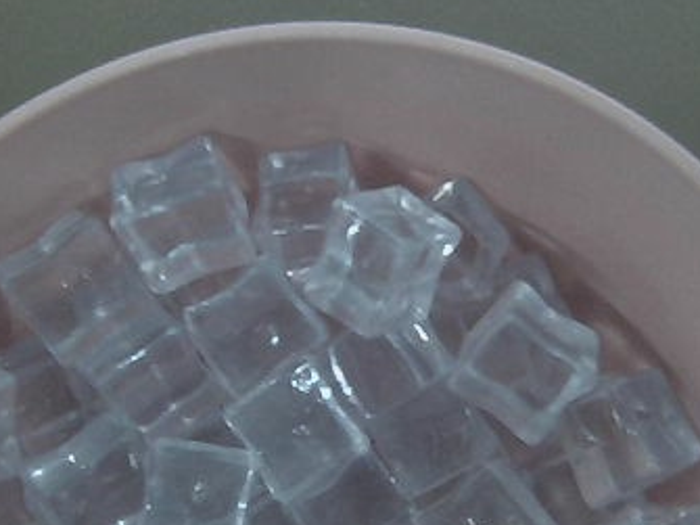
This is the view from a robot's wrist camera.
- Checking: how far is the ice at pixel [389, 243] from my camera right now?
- roughly 19.1 cm
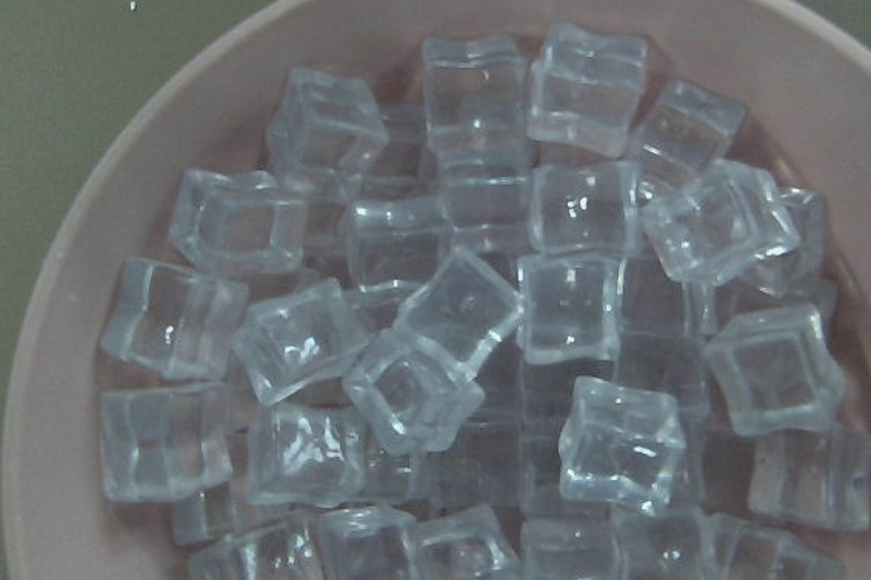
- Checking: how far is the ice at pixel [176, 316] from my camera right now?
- roughly 16.0 cm
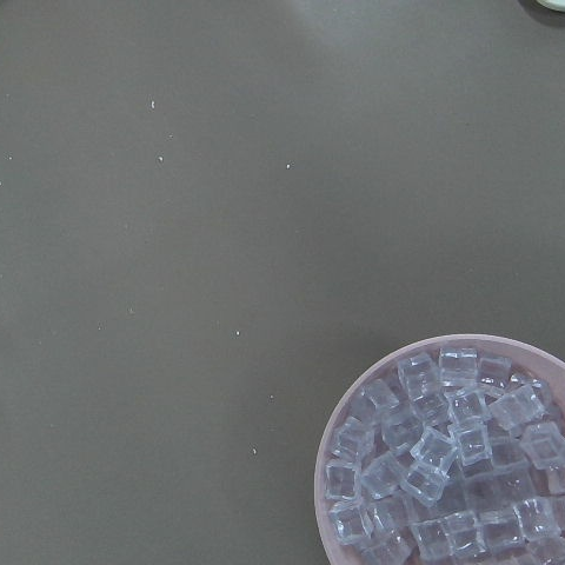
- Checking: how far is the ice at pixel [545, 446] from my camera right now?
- roughly 36.1 cm
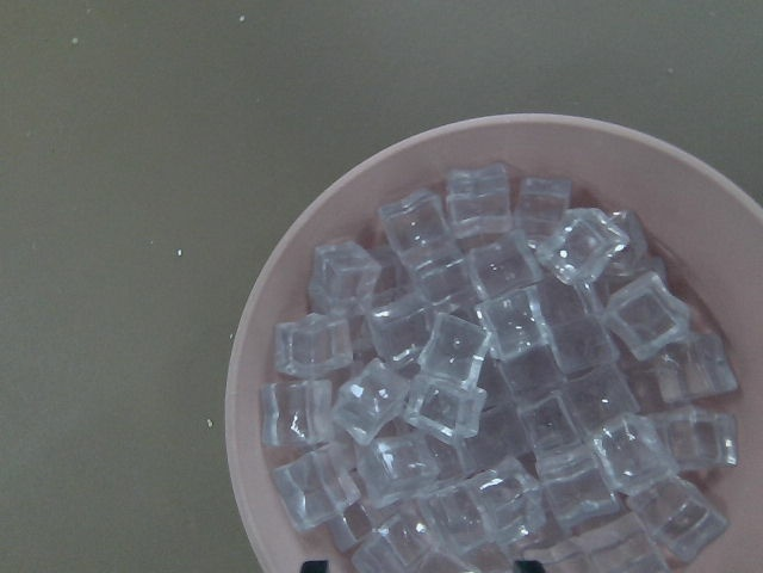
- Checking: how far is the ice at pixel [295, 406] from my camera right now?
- roughly 20.8 cm
